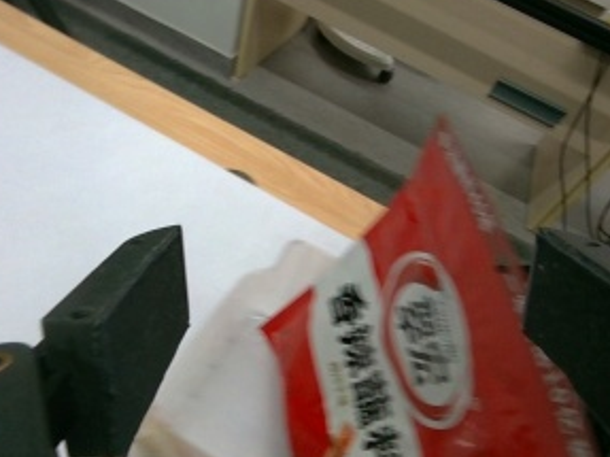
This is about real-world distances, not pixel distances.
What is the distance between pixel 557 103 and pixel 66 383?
1.440 meters

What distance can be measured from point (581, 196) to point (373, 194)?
2.044 ft

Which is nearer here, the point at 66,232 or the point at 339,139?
the point at 66,232

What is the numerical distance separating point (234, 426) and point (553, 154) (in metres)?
1.680

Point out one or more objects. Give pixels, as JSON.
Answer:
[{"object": "packet", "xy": [430, 360]}]

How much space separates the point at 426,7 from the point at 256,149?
3.154ft

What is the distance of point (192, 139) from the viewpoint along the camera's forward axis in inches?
20.18

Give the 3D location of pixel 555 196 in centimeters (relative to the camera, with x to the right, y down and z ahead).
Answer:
(78.9, -10.0, 142.6)

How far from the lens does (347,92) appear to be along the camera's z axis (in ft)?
5.779

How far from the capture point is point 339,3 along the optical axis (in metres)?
1.334

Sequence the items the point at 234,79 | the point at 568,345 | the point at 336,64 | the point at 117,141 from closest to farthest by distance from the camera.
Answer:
the point at 568,345, the point at 117,141, the point at 234,79, the point at 336,64

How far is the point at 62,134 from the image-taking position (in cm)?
44.2

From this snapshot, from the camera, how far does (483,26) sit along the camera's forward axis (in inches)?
47.68

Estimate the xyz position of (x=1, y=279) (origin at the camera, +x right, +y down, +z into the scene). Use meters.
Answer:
(-0.220, 0.037, 0.338)

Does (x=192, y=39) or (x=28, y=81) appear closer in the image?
(x=28, y=81)

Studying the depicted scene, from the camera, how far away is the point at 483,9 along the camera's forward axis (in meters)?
1.185

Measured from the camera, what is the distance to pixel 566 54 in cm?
116.7

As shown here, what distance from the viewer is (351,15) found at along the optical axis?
1.342m
